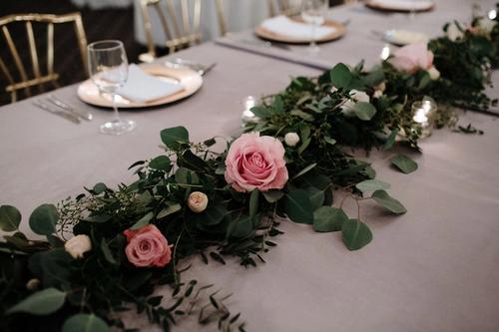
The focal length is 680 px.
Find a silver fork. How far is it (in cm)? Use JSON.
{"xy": [57, 112], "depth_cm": 158.3}
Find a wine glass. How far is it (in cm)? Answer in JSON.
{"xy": [110, 79], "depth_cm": 147.6}
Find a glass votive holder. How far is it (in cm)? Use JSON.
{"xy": [424, 116], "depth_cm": 147.9}
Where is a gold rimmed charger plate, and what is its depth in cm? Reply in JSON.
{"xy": [150, 69], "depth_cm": 181.5}
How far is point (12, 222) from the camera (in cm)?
114.0
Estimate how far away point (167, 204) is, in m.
1.165
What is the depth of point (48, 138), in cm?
147.3
